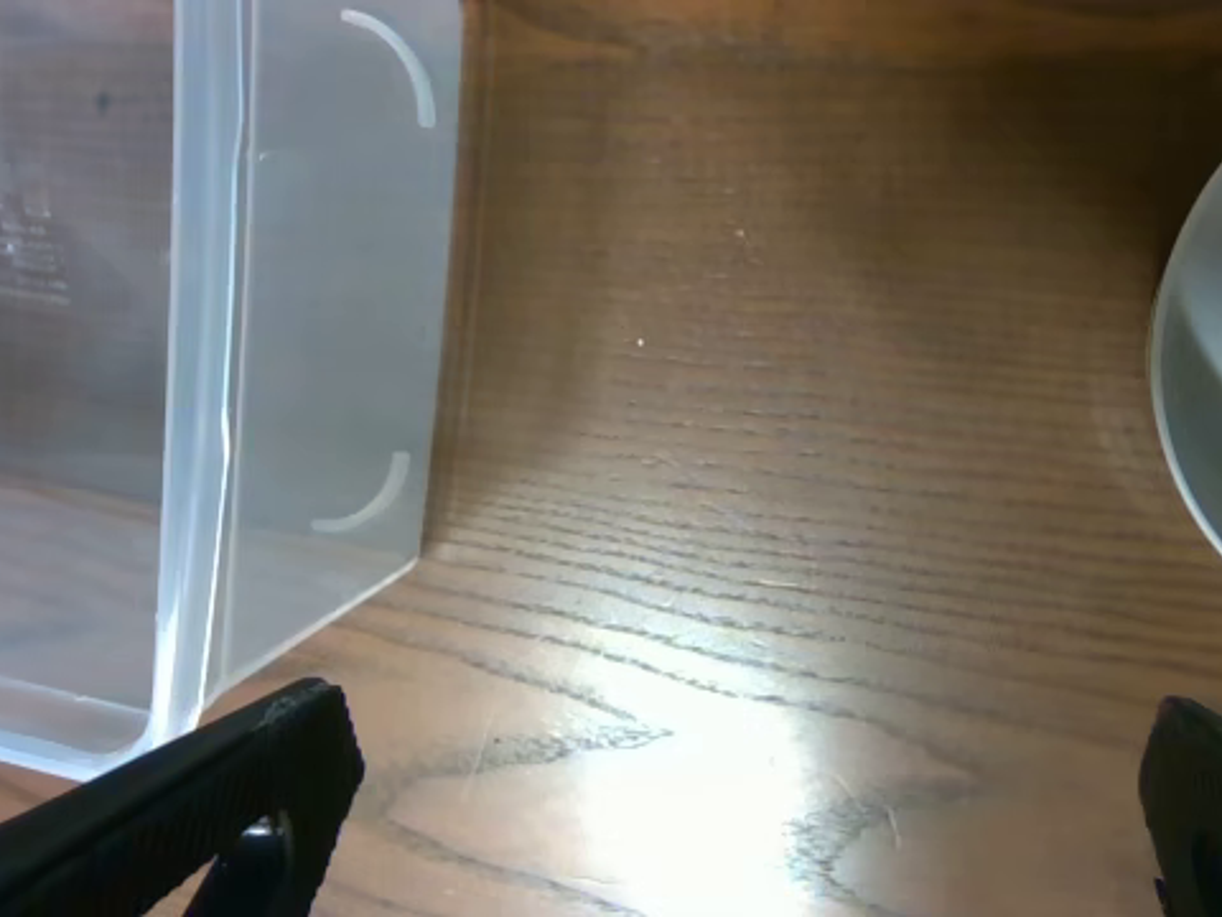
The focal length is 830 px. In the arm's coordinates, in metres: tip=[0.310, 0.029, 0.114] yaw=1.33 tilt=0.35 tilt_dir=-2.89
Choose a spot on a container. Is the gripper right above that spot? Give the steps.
Container: at (192, 149)
Going straight down, the gripper lands at: (819, 529)
Error right in the picture ≈ -0.106 m
Error up in the picture ≈ 0.082 m
Picture right, in the arm's axes = (cos(yaw), sin(yaw)) = (cos(1.33), sin(1.33)) = (0.238, 0.971)
Picture up, in the arm's axes = (-sin(yaw), cos(yaw)) = (-0.971, 0.238)
Move = error right × picture right + error up × picture up = -0.106 × (0.238, 0.971) + 0.082 × (-0.971, 0.238) = (-0.105, -0.083) m
Goal = tip + move = (0.310, 0.029) + (-0.105, -0.083) = (0.205, -0.054) m
Length of the move = √((-0.105)² + (-0.083)²) = 0.134 m
Lined up (within 0.02 m)? 0.134 ≥ 0.02, so no
